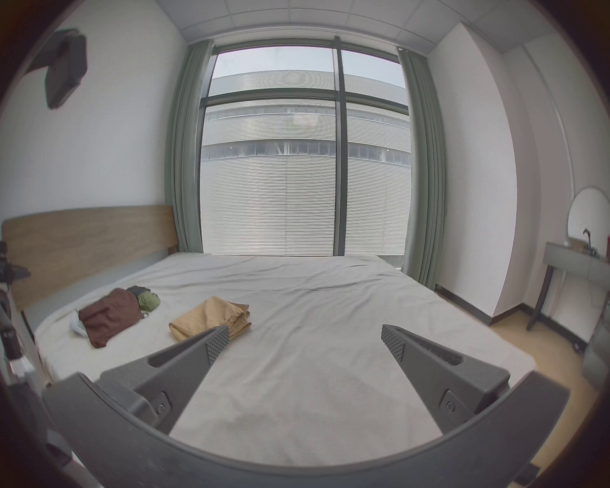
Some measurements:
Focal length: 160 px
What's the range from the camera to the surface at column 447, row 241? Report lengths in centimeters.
130 centimeters
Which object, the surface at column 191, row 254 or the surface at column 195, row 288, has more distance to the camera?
the surface at column 191, row 254
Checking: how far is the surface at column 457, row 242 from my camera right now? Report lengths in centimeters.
119 centimeters
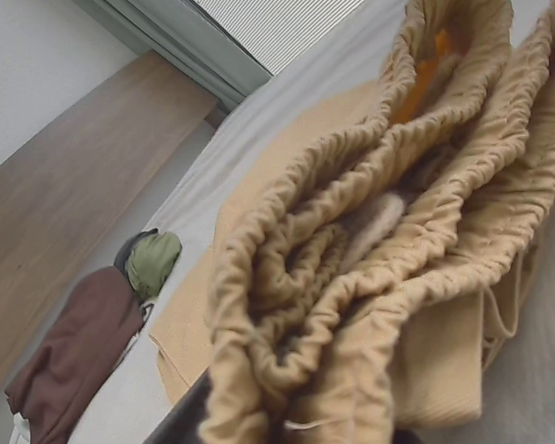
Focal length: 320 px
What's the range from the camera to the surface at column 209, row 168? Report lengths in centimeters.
73 centimeters
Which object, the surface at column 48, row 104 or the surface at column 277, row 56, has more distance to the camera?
the surface at column 277, row 56
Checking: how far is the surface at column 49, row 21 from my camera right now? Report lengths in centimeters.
102 centimeters
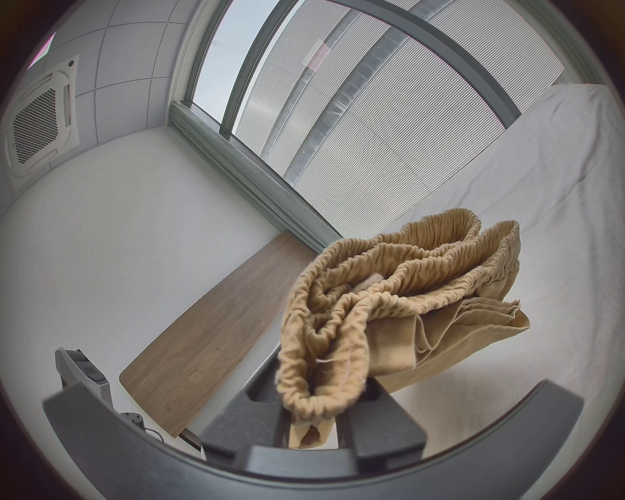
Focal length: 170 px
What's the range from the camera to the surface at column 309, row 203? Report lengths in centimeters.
135 centimeters
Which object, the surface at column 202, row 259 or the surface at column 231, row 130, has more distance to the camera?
the surface at column 231, row 130
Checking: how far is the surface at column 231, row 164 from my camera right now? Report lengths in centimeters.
127 centimeters
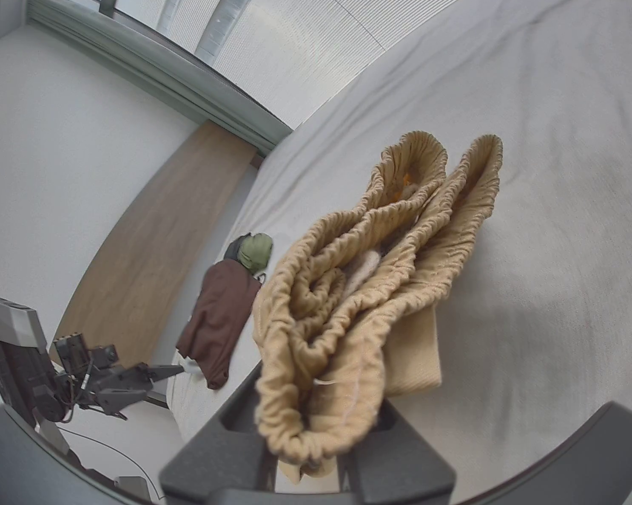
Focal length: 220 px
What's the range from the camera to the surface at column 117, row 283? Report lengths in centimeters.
69 centimeters
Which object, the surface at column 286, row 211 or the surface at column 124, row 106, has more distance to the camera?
the surface at column 124, row 106
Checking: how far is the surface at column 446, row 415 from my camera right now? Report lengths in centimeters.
14 centimeters
